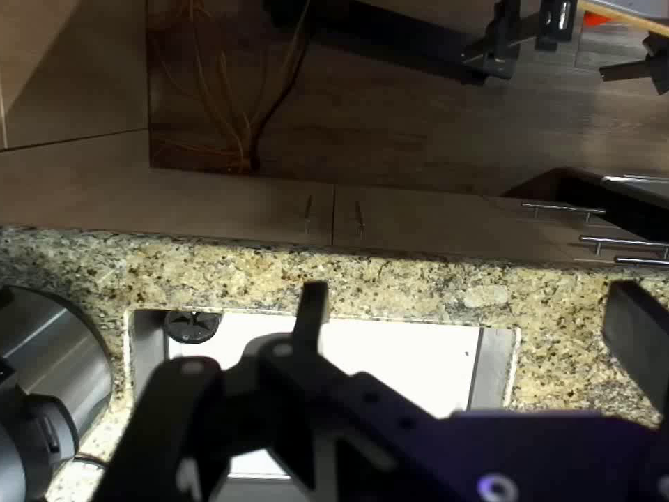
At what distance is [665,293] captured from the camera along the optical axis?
68.4cm

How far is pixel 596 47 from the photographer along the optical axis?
140.3cm

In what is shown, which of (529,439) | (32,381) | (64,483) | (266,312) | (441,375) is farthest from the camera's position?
(441,375)

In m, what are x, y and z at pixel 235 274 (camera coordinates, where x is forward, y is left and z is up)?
(0.655, 0.124, -0.029)

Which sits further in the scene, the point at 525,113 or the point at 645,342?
the point at 525,113

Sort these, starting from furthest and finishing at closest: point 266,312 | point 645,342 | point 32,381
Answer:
point 266,312 → point 32,381 → point 645,342

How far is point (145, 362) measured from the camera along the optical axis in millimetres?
748

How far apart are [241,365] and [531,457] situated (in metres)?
0.07

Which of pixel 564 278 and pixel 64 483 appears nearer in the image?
pixel 564 278

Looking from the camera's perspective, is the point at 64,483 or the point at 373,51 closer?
the point at 64,483

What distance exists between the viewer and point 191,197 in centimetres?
95.2

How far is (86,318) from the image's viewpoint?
2.121 ft

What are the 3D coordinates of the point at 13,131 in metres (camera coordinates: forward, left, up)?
(0.765, 0.453, 0.170)

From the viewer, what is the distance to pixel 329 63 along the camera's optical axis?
139.3cm

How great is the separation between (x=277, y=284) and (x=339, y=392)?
57.2 cm

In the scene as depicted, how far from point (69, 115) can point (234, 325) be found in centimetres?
47.2

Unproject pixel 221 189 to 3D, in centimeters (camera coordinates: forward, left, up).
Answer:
(110.5, 23.6, 13.1)

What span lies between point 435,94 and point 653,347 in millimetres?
1399

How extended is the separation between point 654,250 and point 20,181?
102.9cm

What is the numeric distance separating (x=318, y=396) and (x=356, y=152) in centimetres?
140.3

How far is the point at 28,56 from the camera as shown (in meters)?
0.79

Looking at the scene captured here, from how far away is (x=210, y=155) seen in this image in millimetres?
1410

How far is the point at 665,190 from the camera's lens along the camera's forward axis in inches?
49.89
